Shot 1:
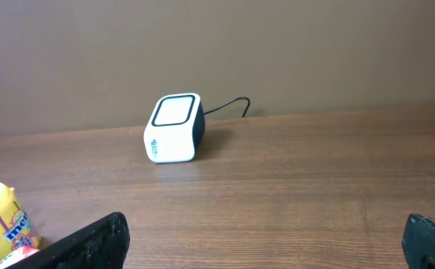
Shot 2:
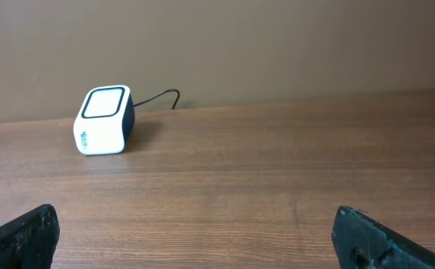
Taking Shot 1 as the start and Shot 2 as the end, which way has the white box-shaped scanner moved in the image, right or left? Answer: Left.
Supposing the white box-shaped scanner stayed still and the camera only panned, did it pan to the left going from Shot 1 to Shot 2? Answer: No.
